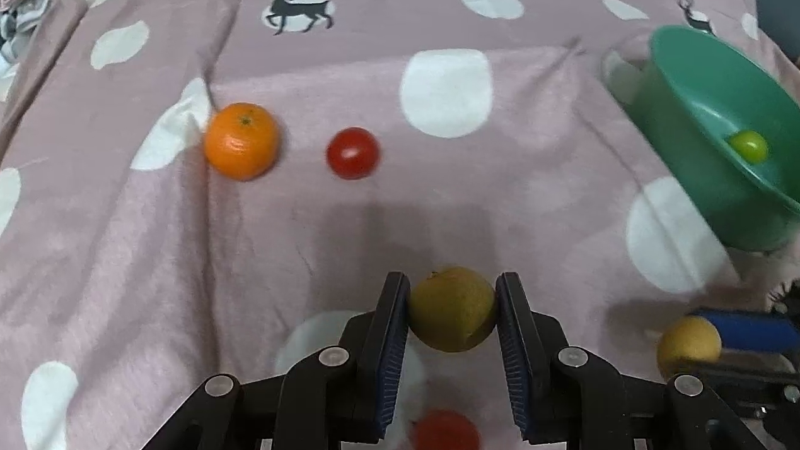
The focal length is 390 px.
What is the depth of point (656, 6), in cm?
50.1
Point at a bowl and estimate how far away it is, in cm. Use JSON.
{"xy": [678, 106], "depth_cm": 20.6}
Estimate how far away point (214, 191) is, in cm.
18.4
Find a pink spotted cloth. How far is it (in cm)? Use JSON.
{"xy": [142, 257], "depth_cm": 14.1}
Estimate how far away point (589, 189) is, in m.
0.23
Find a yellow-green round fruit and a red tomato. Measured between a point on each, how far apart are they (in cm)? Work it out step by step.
Yellow-green round fruit: at (452, 314), depth: about 10.3 cm
Red tomato: at (352, 153), depth: about 20.7 cm
Offset in the image plane: about 7.6 cm
Depth offset = 20.7 - 10.3 = 10.4 cm
Distance = sqrt(offset in the image plane^2 + depth offset^2) = sqrt(7.6^2 + 10.4^2) = 12.9 cm
